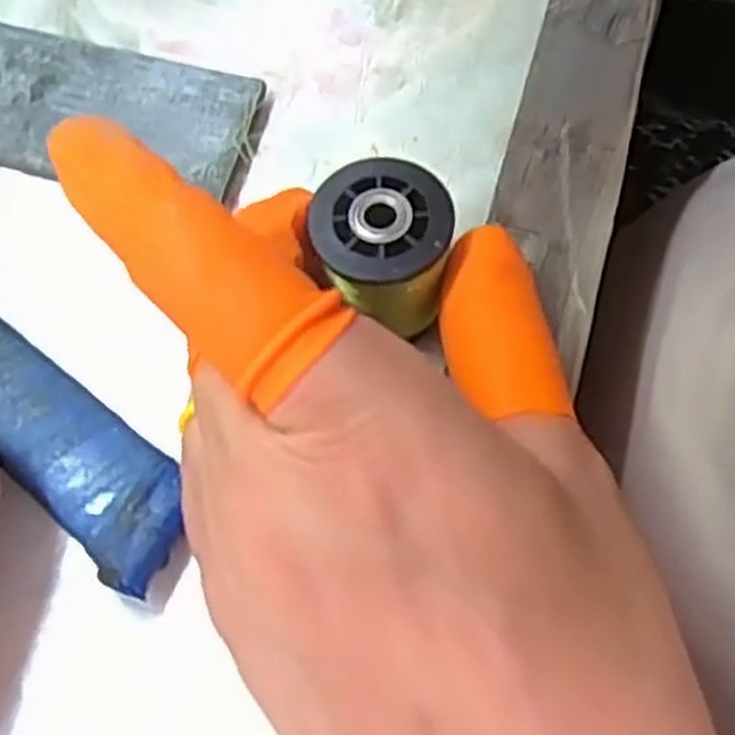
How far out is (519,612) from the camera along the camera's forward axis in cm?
12.3

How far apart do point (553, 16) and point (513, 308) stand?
97 millimetres

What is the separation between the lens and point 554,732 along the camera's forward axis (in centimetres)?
12.3

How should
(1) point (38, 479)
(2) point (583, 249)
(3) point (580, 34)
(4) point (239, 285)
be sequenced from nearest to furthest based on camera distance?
(4) point (239, 285), (1) point (38, 479), (2) point (583, 249), (3) point (580, 34)

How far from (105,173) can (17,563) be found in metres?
0.089

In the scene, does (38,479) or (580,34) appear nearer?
(38,479)

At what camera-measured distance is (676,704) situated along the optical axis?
0.130 metres

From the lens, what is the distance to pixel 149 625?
6.76 inches

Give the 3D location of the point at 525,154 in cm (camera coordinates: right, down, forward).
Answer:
(3.7, -5.0, 20.9)

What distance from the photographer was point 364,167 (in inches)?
6.84

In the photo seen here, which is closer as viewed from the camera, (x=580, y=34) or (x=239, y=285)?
(x=239, y=285)

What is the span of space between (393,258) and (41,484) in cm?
8.0

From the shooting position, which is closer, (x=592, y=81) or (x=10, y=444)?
(x=10, y=444)

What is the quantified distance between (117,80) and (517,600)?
0.158 metres

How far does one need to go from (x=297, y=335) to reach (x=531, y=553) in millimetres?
43

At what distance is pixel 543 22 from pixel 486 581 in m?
0.155

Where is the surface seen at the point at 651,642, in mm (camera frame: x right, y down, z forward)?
(40, 38, 131)

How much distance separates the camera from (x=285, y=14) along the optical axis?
0.226 meters

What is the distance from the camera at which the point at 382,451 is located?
0.121m

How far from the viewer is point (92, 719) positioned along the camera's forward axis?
0.165 metres

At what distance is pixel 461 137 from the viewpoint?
0.211m

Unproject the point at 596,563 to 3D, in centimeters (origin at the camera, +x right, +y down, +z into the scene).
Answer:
(3.2, 2.7, 13.1)

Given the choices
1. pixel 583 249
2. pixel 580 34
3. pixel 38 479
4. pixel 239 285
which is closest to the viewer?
pixel 239 285
